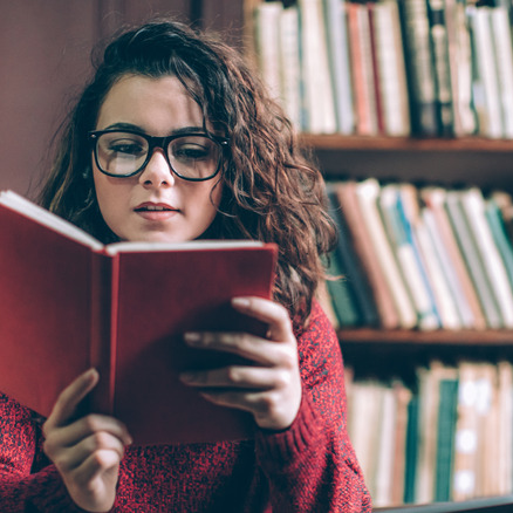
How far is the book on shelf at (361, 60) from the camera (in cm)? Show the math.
Endpoints: (356, 3), (368, 135)
Actual size ≈ 27.2 cm
Size in pixels = √((368 - 356)² + (135 - 3)²) = 133 px
Focal length ≈ 660 px
Distance from the camera = focal length · actual size / size in pixels = 660 · 27.2 / 133 = 135.0 cm
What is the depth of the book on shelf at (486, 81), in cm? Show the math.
Endpoints: (476, 7), (491, 138)
Actual size ≈ 27.1 cm
Size in pixels = √((491 - 476)² + (138 - 7)²) = 132 px
Distance from the camera = focal length · actual size / size in pixels = 660 · 27.1 / 132 = 135.5 cm
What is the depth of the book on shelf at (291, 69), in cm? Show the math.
Endpoints: (289, 7), (297, 130)
Actual size ≈ 25.3 cm
Size in pixels = √((297 - 289)² + (130 - 7)²) = 123 px
Distance from the camera = focal length · actual size / size in pixels = 660 · 25.3 / 123 = 135.8 cm
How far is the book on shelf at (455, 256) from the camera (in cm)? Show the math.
Endpoints: (430, 187), (485, 327)
Actual size ≈ 32.0 cm
Size in pixels = √((485 - 430)² + (327 - 187)²) = 150 px
Distance from the camera = focal length · actual size / size in pixels = 660 · 32.0 / 150 = 140.8 cm
